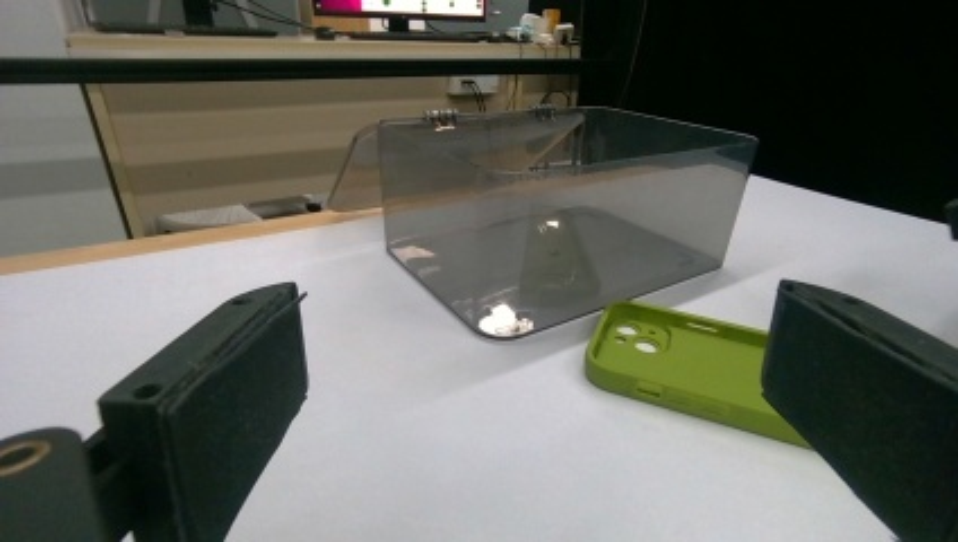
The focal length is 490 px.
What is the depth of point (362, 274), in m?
0.349
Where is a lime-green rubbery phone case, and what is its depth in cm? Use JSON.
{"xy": [669, 357], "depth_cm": 26.7}
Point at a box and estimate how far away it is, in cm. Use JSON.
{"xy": [561, 208], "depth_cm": 26.0}
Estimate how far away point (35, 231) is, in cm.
113.0
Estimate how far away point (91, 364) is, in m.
0.249
